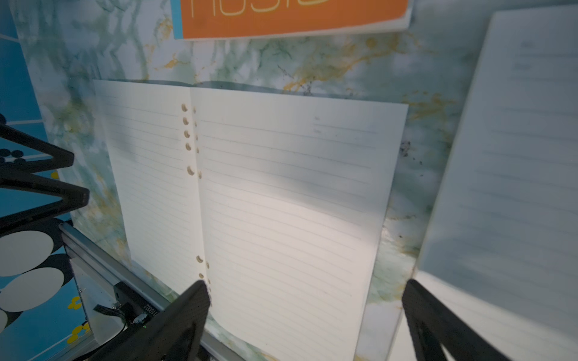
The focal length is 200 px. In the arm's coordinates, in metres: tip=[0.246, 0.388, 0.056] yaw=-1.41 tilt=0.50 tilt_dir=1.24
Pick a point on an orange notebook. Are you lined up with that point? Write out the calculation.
Orange notebook: at (203, 19)
Where the gripper would land: (326, 245)
Offset right in the image ≈ -0.087 m
Offset up in the image ≈ 0.134 m
Image right, in the arm's axes = (cos(yaw), sin(yaw)) = (cos(-1.41), sin(-1.41)) = (0.160, -0.987)
Image up, in the arm's axes = (-sin(yaw), cos(yaw)) = (0.987, 0.160)
Move = offset right · image right + offset up · image up = -0.087 · (0.160, -0.987) + 0.134 · (0.987, 0.160) = (0.118, 0.107) m
Goal = tip + move = (0.246, 0.388) + (0.118, 0.107) = (0.364, 0.495) m
Distance to move = √(0.118² + 0.107²) = 0.159 m
Lined up (within 0.02 m)? 0.159 ≥ 0.02, so no
